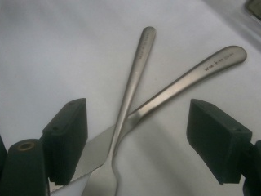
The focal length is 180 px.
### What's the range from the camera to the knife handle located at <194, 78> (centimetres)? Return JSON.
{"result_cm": 15.3}

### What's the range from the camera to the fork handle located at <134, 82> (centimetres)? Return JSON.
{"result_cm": 15.8}

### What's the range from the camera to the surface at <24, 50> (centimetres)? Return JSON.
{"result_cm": 17.8}

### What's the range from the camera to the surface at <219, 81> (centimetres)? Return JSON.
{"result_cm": 15.3}

